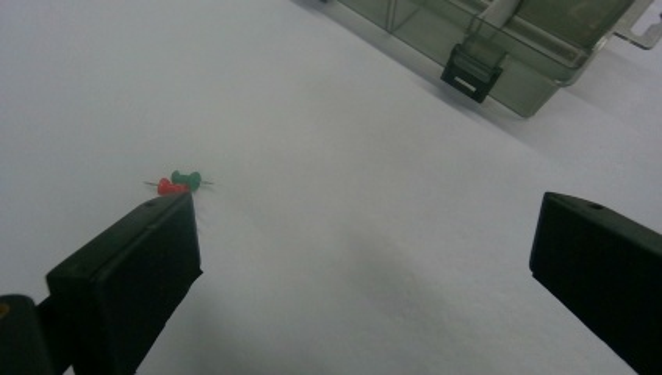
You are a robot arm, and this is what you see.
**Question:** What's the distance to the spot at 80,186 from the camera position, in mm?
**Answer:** about 179 millimeters

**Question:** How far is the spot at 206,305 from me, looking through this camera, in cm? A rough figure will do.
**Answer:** about 15 centimeters

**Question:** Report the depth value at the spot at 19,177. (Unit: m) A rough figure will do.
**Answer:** about 0.18 meters

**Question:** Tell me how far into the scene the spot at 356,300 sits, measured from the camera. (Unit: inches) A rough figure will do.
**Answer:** about 6 inches

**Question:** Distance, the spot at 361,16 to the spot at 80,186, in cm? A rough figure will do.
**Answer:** about 19 centimeters

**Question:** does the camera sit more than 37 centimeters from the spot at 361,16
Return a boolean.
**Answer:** false

